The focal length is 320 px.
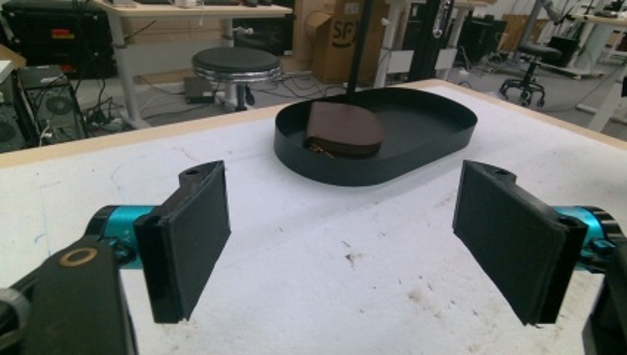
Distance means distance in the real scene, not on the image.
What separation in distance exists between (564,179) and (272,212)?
343mm

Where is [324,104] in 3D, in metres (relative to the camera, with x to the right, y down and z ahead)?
(0.014, -0.095, 0.417)

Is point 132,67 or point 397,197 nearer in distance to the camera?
point 397,197

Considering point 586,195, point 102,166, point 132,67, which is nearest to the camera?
point 102,166

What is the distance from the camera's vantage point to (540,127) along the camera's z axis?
507mm

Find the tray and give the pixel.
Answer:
(429, 139)

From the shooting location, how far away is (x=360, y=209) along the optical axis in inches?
11.30

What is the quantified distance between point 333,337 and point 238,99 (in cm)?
111.0

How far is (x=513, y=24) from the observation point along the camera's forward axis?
354.4 centimetres

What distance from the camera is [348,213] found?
28.1 centimetres

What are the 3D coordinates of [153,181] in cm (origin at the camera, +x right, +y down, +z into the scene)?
(-14.7, 0.3, 29.3)

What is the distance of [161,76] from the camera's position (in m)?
2.260

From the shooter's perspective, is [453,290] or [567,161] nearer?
[453,290]

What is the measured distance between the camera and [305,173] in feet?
1.048

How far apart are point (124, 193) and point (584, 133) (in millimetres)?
694

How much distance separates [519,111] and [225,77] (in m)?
0.845

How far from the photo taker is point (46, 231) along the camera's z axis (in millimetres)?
232

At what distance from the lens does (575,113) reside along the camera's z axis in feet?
8.874
